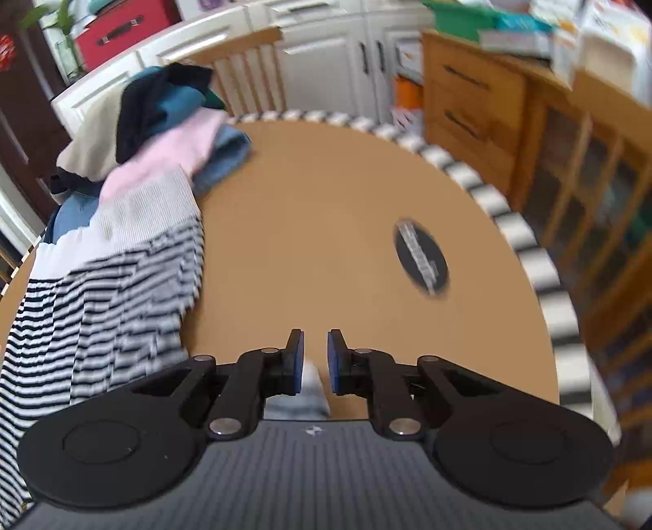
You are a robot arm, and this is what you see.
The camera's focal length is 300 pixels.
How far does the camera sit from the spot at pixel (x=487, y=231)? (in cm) About 24.2 cm.
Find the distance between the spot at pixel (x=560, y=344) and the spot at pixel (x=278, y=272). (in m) About 0.240 m.
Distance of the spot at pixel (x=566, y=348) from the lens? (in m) About 0.161 m.
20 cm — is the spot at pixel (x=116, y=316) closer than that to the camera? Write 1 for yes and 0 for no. 0
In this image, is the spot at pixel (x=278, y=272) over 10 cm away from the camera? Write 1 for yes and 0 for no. 1
